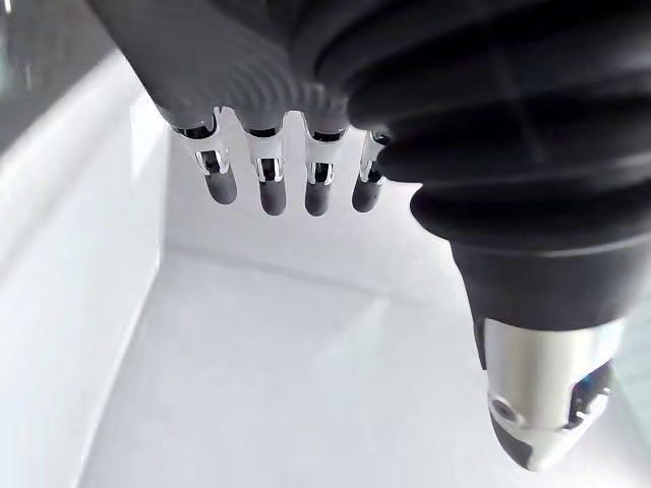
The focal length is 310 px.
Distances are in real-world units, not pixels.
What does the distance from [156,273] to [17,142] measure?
62.1 centimetres

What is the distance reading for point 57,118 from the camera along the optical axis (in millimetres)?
200

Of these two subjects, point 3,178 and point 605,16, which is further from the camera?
point 3,178

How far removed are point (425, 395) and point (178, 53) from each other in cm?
91.3

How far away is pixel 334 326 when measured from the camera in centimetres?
85.3

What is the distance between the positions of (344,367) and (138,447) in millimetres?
449

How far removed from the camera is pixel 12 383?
23.0 centimetres

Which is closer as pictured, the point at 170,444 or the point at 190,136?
the point at 190,136

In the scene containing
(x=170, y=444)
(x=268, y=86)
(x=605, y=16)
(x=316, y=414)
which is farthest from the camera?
(x=316, y=414)

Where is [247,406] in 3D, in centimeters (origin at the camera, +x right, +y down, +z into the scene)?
(-17.7, 31.6, 63.6)

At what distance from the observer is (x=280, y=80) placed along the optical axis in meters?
0.094

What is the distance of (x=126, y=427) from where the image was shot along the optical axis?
0.530 meters

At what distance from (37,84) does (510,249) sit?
10.21 inches

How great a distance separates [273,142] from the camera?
0.585 feet

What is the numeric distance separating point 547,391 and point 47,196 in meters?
0.313

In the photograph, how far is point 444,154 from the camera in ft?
0.211

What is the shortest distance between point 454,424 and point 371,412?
0.799 feet

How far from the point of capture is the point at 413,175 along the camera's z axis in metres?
0.074

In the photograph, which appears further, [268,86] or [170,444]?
[170,444]

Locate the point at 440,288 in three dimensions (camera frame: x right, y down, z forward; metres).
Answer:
(0.335, 0.107, 0.949)

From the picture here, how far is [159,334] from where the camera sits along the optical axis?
0.649 metres

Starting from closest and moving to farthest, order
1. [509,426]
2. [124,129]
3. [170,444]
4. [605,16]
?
[605,16] < [509,426] < [124,129] < [170,444]

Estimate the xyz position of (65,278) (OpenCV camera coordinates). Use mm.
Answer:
(-242, 22, 277)
